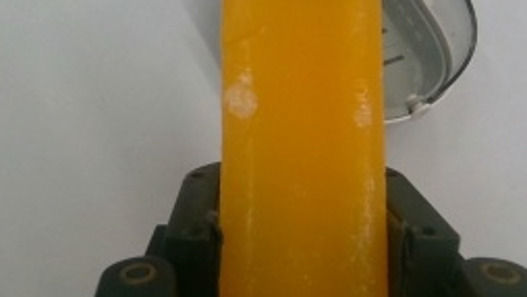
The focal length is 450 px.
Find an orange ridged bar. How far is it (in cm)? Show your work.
Pixel: (303, 268)
Edges: (220, 182), (382, 182)
Size in pixels = 382 - 220 = 162 px
Real size ≈ 2.9 cm
Depth = focal length * real size / size in pixels = 450 * 2.9 / 162 = 8.1 cm
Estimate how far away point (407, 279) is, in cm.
7.6
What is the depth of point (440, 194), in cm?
23.5
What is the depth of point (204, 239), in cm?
7.6
